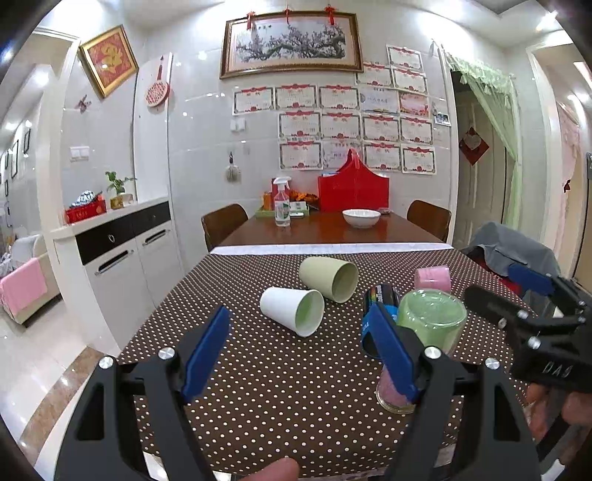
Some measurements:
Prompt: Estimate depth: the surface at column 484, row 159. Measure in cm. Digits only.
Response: 161.3

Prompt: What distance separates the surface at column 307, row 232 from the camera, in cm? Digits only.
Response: 89.7

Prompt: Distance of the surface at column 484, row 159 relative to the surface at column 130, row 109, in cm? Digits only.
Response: 327.5

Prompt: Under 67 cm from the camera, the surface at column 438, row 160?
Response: no

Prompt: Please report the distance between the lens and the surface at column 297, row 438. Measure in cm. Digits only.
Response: 17.3

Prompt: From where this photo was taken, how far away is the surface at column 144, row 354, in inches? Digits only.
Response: 10.7

